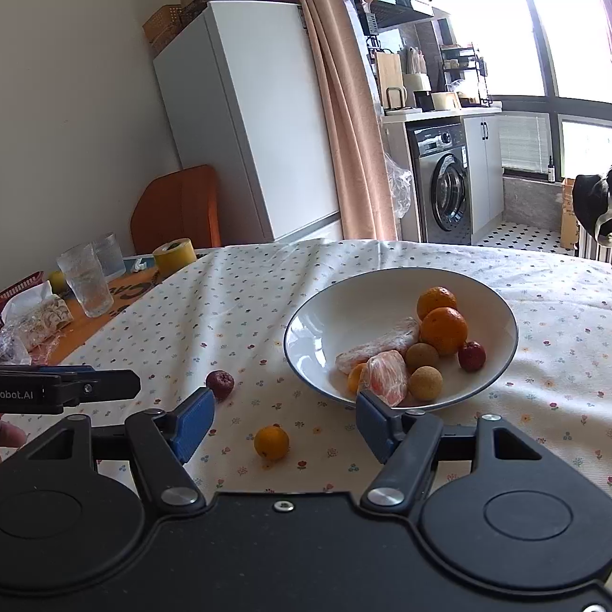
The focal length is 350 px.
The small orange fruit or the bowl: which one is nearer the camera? the small orange fruit
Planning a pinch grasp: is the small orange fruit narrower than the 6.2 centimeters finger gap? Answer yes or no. yes
